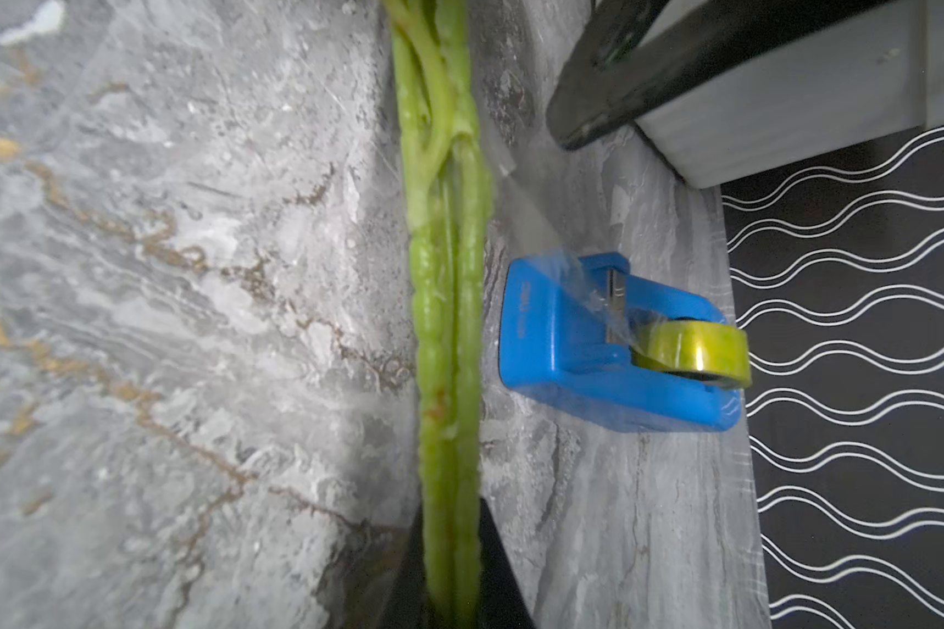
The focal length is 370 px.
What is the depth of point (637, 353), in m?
0.149
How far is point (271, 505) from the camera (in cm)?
8.8
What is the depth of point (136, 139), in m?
0.081
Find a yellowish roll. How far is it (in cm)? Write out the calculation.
Pixel: (692, 349)
Opposite edges: (689, 376), (702, 321)
Apparent span = √((702 − 689)² + (376 − 321)²) = 57 px
Real span ≈ 2.1 cm
Depth = focal length × real span / apparent span = 370 × 2.1 / 57 = 13.6 cm
